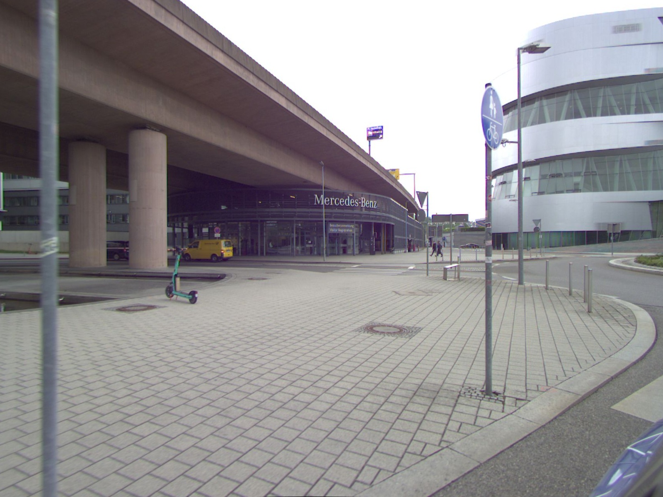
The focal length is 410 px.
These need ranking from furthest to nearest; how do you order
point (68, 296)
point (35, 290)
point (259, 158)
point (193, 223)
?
point (193, 223) → point (259, 158) → point (35, 290) → point (68, 296)

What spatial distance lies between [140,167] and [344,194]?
3733 cm

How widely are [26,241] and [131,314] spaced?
55040 millimetres

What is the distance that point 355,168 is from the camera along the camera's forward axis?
5112 centimetres

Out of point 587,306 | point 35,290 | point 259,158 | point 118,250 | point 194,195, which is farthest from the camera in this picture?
point 194,195

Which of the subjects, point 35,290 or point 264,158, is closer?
point 35,290

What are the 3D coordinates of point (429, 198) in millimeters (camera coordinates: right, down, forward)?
(4431, -2206, 18852)

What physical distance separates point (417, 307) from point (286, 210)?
1419 inches

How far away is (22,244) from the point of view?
5001 centimetres

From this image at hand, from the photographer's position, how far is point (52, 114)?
1745mm

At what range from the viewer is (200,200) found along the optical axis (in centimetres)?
4542

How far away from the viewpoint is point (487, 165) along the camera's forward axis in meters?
4.08

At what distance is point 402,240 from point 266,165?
113 feet

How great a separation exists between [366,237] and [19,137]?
4144cm

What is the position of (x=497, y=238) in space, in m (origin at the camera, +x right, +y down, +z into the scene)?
(1.63, -0.10, 4.17)

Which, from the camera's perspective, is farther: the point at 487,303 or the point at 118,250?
the point at 118,250

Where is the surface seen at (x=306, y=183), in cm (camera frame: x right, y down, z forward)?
(-284, -689, 4525)

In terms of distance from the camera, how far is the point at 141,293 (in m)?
10.5

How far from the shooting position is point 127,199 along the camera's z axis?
2176 centimetres

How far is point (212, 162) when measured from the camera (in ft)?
107

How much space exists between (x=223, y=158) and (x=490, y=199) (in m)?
29.7

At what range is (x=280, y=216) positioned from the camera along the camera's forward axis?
4376 cm
